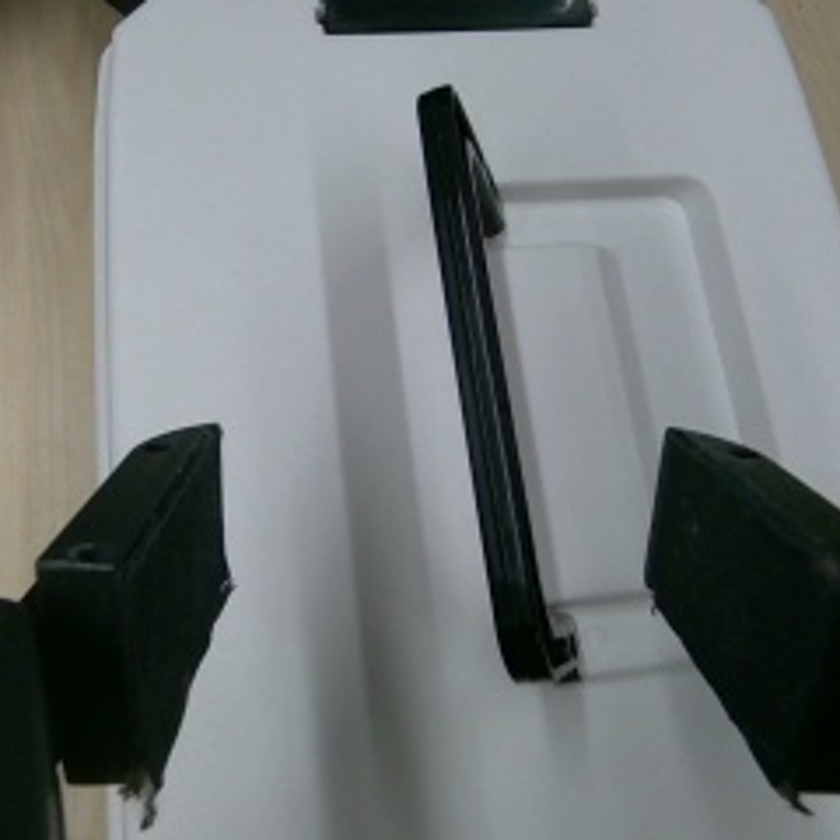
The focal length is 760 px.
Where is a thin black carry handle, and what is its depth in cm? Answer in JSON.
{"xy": [537, 649], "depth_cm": 13.4}
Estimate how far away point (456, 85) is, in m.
0.189
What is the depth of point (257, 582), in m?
0.150
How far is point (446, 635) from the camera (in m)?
0.149
